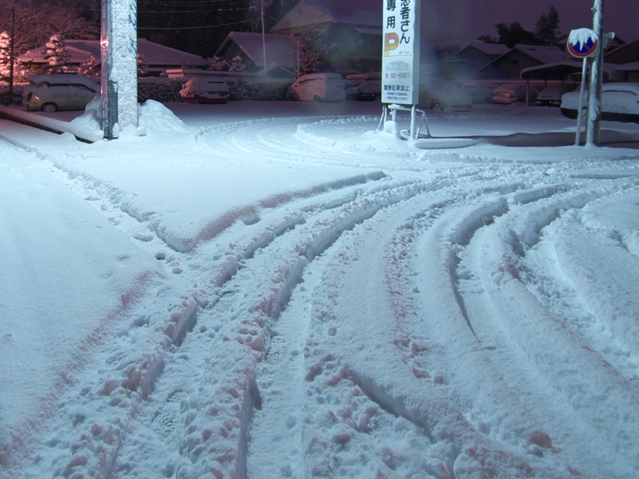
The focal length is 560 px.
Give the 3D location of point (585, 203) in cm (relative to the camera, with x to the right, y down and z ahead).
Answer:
(342, -47, 746)

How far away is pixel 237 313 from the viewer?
3765 mm

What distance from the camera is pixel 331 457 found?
2.47 m

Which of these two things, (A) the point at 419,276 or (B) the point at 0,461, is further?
(A) the point at 419,276

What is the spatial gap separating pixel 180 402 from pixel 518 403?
66.5 inches

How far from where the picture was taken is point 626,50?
4300cm

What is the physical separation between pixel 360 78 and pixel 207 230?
42629 mm

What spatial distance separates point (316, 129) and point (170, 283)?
1298cm

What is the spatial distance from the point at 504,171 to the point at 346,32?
157 feet

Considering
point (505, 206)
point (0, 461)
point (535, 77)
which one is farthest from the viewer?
point (535, 77)

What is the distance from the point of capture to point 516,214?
6.74m

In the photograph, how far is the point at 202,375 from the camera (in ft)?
9.94

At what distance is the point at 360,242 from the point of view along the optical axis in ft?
17.8

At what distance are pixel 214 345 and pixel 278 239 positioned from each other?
2.12m

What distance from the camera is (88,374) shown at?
2.95m

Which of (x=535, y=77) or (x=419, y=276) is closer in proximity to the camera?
(x=419, y=276)

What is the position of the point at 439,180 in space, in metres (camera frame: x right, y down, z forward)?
(1.81, -0.89, 8.64)

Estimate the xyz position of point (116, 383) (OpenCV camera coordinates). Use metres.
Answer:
(-1.05, 0.74, 2.87)

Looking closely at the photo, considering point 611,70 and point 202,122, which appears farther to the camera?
point 611,70

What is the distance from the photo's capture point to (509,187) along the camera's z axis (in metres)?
8.25

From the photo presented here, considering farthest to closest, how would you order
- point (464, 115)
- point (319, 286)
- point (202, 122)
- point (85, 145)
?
point (464, 115) → point (202, 122) → point (85, 145) → point (319, 286)

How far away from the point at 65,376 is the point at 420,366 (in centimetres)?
192

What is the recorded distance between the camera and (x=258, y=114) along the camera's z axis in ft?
75.3
